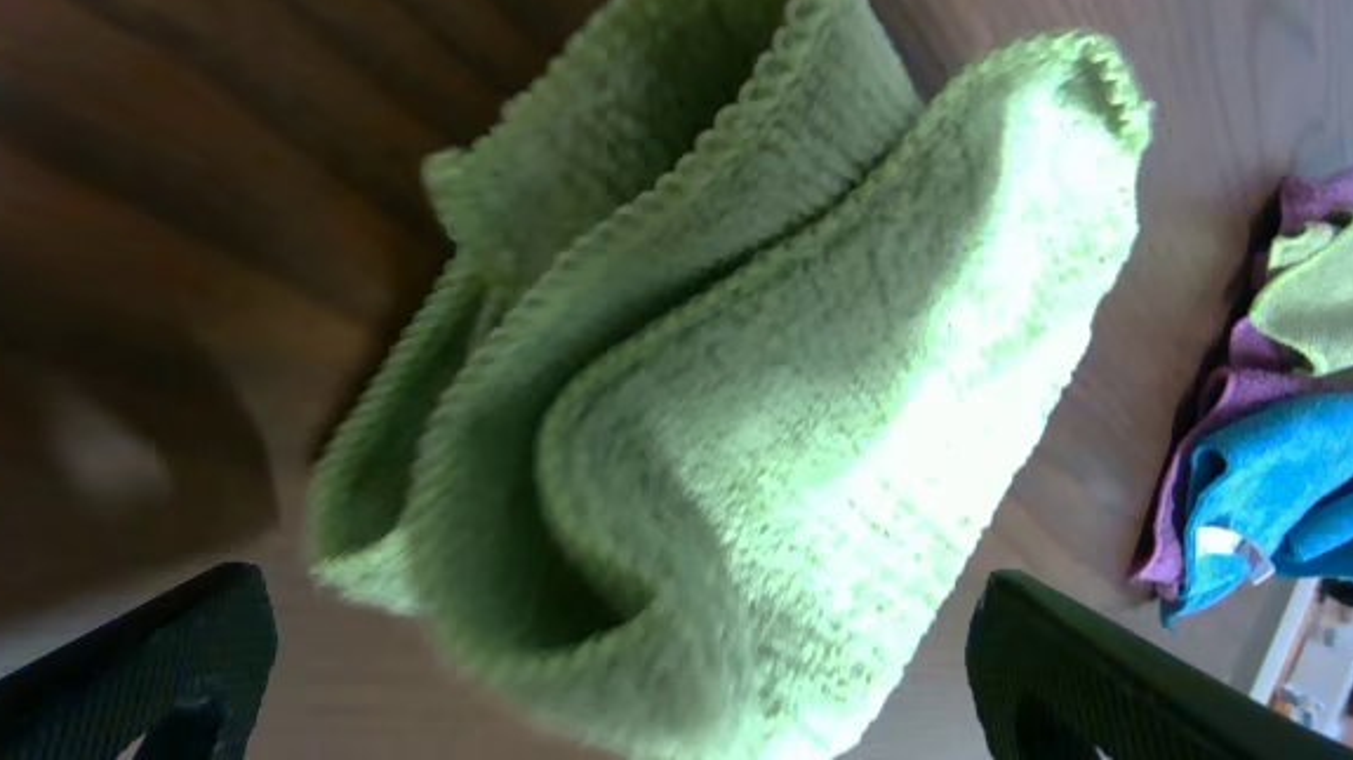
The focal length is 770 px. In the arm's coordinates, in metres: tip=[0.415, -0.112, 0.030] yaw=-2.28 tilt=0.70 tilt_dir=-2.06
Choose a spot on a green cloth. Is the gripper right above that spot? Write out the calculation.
Green cloth: at (1304, 309)
Spot straight below the gripper: (605, 608)
Gap right in the picture ≈ 0.425 m
Gap up in the picture ≈ -0.035 m (measured parallel to the ground, though from here the point appears above the landing spot)
Picture right, in the arm's axes = (cos(yaw), sin(yaw)) = (cos(-2.28), sin(-2.28)) = (-0.651, -0.759)
Picture up, in the arm's axes = (-sin(yaw), cos(yaw)) = (0.759, -0.651)
Move = gap right · picture right + gap up · picture up = 0.425 · (-0.651, -0.759) + (-0.035) · (0.759, -0.651) = (-0.303, -0.300) m
Target = tip + move = (0.415, -0.112) + (-0.303, -0.300) = (0.112, -0.412) m
Length of the move = √((-0.303)² + (-0.300)²) = 0.426 m
Lined up (within 0.02 m)? 0.426 ≥ 0.02, so no
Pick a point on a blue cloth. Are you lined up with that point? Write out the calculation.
Blue cloth: at (1274, 488)
Spot straight below the gripper: (605, 608)
Gap right in the picture ≈ 0.406 m
Gap up in the picture ≈ -0.120 m (measured parallel to the ground, though from here the point appears above the landing spot)
Picture right, in the arm's axes = (cos(yaw), sin(yaw)) = (cos(-2.28), sin(-2.28)) = (-0.651, -0.759)
Picture up, in the arm's axes = (-sin(yaw), cos(yaw)) = (0.759, -0.651)
Move = gap right · picture right + gap up · picture up = 0.406 · (-0.651, -0.759) + (-0.120) · (0.759, -0.651) = (-0.355, -0.230) m
Target = tip + move = (0.415, -0.112) + (-0.355, -0.230) = (0.060, -0.342) m
Length of the move = √((-0.355)² + (-0.230)²) = 0.423 m
Lined up (within 0.02 m)? 0.423 ≥ 0.02, so no
